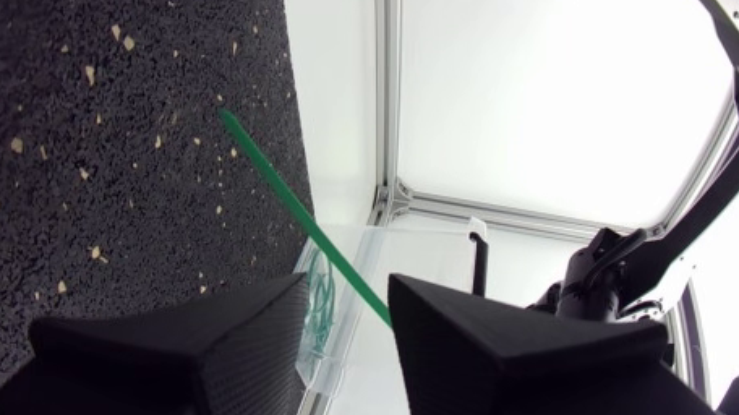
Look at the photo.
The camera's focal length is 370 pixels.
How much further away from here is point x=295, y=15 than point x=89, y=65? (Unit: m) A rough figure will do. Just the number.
0.17
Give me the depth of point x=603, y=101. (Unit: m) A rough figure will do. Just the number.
0.58
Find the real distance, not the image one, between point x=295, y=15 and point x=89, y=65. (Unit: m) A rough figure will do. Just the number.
0.21
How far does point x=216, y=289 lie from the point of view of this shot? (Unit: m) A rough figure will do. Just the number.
0.22
